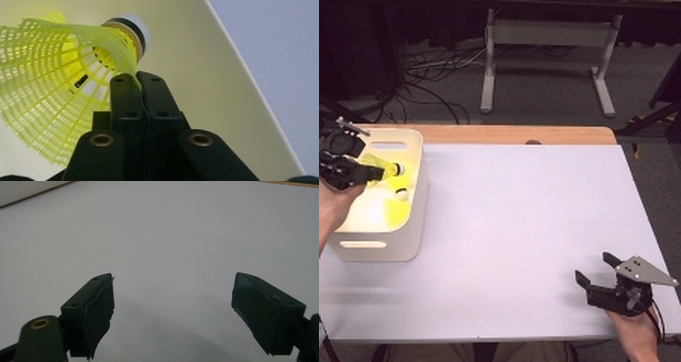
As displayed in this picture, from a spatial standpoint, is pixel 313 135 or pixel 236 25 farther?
pixel 236 25

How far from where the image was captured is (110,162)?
68 millimetres

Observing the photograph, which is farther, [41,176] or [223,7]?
[223,7]

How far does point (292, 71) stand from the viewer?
33.2cm

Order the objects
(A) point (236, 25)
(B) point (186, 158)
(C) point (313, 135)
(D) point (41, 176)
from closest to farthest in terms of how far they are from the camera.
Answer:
(B) point (186, 158) < (D) point (41, 176) < (C) point (313, 135) < (A) point (236, 25)

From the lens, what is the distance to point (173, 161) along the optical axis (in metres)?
0.09

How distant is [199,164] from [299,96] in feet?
0.95

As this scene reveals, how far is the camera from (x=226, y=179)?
0.215ft

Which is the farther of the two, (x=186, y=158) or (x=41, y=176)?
(x=41, y=176)

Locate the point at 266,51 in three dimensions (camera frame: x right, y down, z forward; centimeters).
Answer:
(11.6, -4.3, 33.3)

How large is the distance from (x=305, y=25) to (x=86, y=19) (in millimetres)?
251

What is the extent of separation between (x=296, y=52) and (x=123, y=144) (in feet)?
1.03

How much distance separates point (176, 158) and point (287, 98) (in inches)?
10.67

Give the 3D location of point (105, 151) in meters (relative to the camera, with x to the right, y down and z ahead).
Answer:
(-0.014, 0.016, 0.072)

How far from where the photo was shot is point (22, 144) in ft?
0.78

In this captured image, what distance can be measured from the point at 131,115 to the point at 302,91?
0.939ft

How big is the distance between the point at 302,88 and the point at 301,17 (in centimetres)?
8.9

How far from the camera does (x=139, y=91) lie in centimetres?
11.1

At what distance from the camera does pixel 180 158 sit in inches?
3.05

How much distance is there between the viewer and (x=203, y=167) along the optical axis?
0.227 feet

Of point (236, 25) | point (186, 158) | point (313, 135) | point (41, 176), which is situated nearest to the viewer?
point (186, 158)

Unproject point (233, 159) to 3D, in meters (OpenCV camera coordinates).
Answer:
(0.018, 0.017, 0.073)

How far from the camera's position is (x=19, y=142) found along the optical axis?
0.777ft
